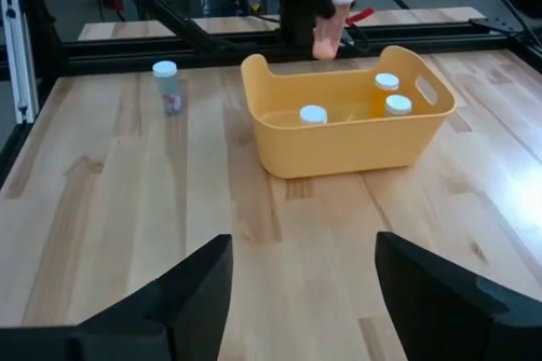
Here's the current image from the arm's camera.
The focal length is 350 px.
Q1. To tow the white cap at (164,68) over to the bottle at (400,106), which way should the robot drag it, right or left?
A1. Right.

Q2. If the image were flipped so that left becomes right, which side of the bottle at (400,106) would the white cap at (164,68) be on, right or left?
A2. Right.

Q3. After the wrist spins the camera 180 degrees about its viewing axis, where does the yellow bin at (361,143) appear, left or right?
A3. Left.

Q4. Sliding the camera sideways to centre the yellow bin at (361,143), which way should it move, left or right?
A4. Right.

